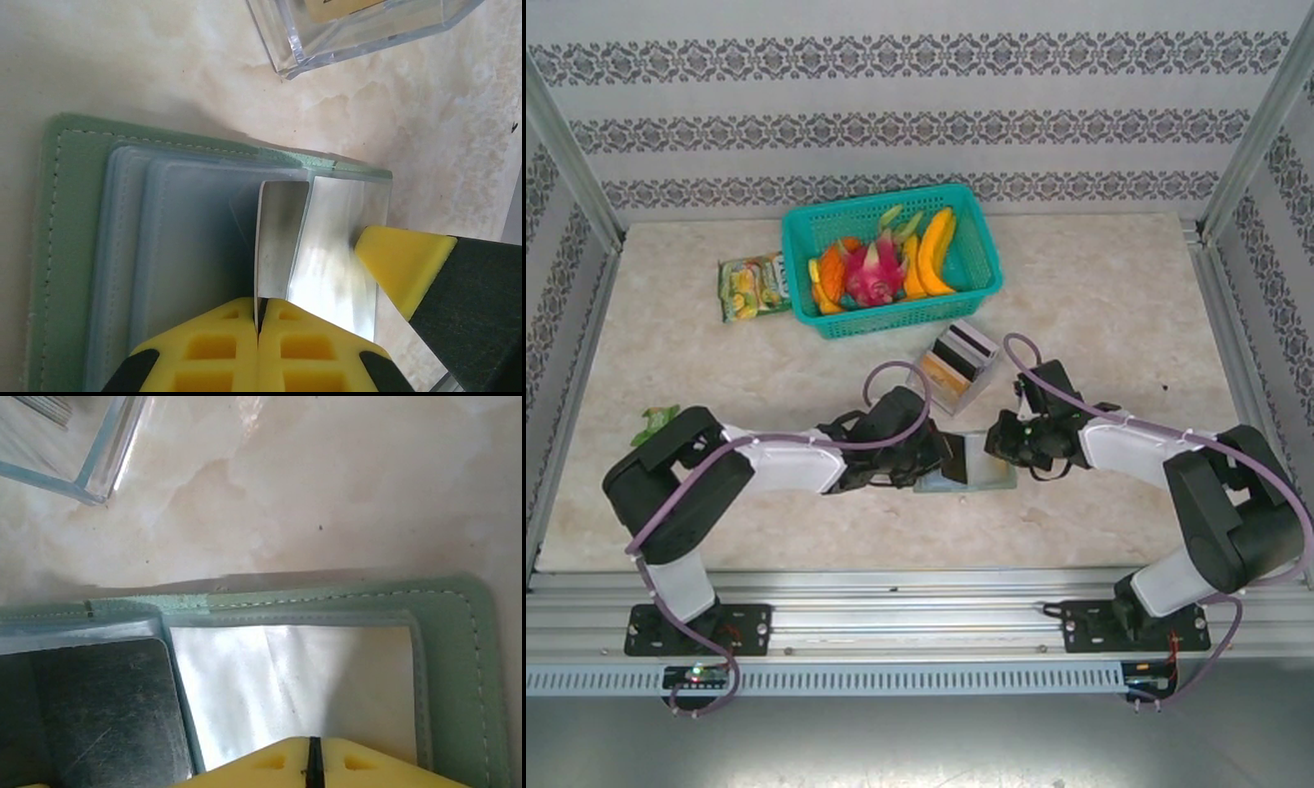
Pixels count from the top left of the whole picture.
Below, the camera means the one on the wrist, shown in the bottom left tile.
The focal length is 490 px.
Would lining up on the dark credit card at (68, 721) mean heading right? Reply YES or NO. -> NO
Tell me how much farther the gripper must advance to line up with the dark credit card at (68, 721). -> about 2 cm
